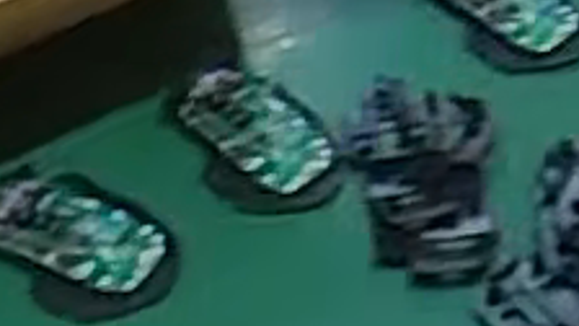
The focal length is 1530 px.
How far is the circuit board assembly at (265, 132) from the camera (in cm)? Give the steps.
Endpoints: (195, 75), (322, 181)
Real span ≈ 9.4 cm
Span in pixels = sqrt((322 - 195)^2 + (181 - 75)^2) = 165 px
Depth = focal length * real span / span in pixels = 1530 * 9.4 / 165 = 87.2 cm
